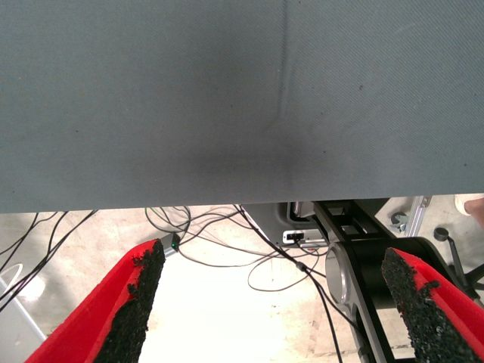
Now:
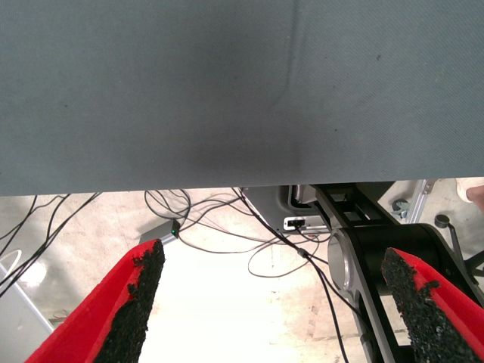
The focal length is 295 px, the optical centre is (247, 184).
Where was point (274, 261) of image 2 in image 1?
[274, 274]
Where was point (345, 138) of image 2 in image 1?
[334, 159]
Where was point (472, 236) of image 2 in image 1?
[472, 249]
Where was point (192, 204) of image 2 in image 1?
[192, 218]
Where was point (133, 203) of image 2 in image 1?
[134, 216]
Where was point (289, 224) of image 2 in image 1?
[288, 237]
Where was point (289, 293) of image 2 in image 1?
[289, 307]
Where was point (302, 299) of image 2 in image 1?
[303, 314]
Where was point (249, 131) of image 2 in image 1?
[244, 153]
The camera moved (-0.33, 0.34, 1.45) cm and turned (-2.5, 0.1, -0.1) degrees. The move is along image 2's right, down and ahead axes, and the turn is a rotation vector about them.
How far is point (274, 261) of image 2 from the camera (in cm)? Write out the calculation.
Match in image 1: (274, 274)
Lens distortion: small
Without the rotation = (274, 274) rotated by (2.5, -0.1, 0.1) degrees = (273, 260)
Disparity in x = 273 - 274 = -1 px, too small to triangulate
Estimated depth: about 163.0 cm
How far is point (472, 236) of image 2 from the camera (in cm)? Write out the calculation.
Match in image 1: (472, 249)
Lens distortion: small
Without the rotation = (472, 249) rotated by (2.5, -0.1, 0.1) degrees = (469, 236)
Disparity in x = 469 - 472 = -3 px, too small to triangulate
Estimated depth: about 156.9 cm
